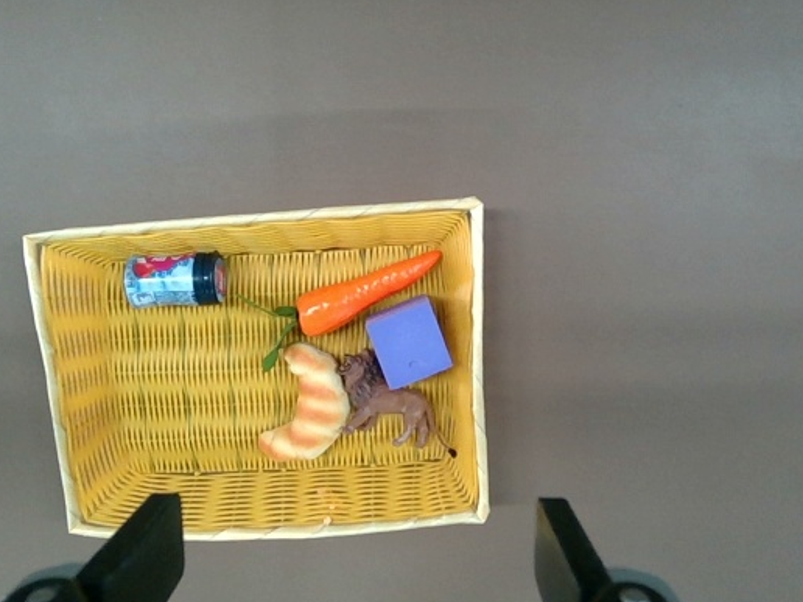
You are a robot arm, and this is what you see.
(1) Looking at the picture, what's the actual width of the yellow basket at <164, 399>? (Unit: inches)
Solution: I'd estimate 15.2 inches.
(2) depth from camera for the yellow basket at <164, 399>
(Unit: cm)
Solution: That's 59.1 centimetres.
